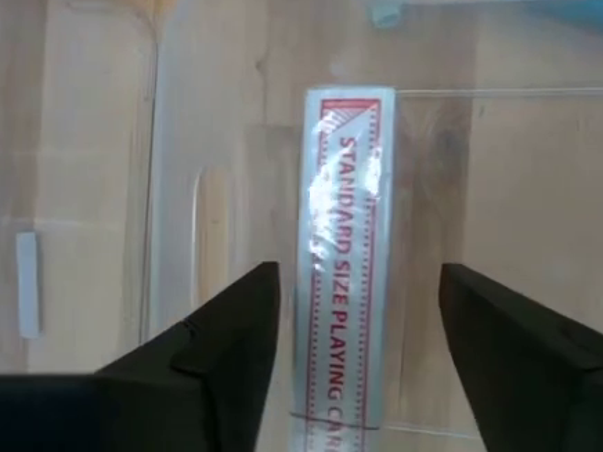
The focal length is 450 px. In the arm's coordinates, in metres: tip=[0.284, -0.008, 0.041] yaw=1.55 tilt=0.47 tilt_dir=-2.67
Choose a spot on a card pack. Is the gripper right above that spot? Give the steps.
Card pack: at (346, 231)
Where the gripper would land: (365, 285)
Error right in the picture ≈ -0.001 m
Error up in the picture ≈ 0.013 m
Picture right, in the arm's axes = (cos(yaw), sin(yaw)) = (cos(1.55), sin(1.55)) = (0.021, 1.000)
Picture up, in the arm's axes = (-sin(yaw), cos(yaw)) = (-1.000, 0.021)
Move = error right × picture right + error up × picture up = -0.001 × (0.021, 1.000) + 0.013 × (-1.000, 0.021) = (-0.013, -0.001) m
Target = tip + move = (0.284, -0.008) + (-0.013, -0.001) = (0.271, -0.009) m
Distance to move = √((-0.013)² + (-0.001)²) = 0.013 m
Lined up (within 0.02 m)? 0.013 < 0.02, so yes
